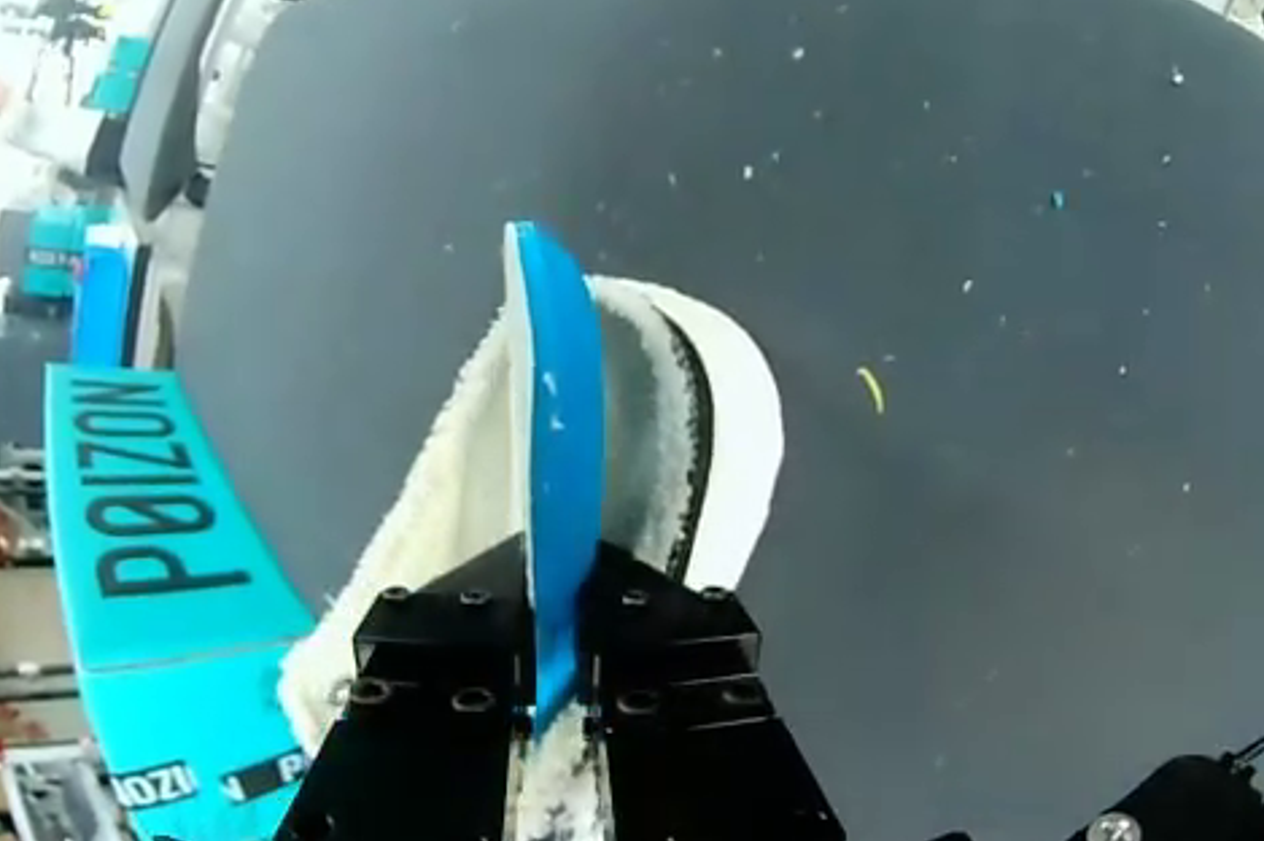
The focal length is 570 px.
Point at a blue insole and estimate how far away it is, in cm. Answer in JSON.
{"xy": [556, 446], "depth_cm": 9.3}
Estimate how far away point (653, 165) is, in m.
0.179
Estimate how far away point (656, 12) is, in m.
0.183
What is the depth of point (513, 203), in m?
0.218
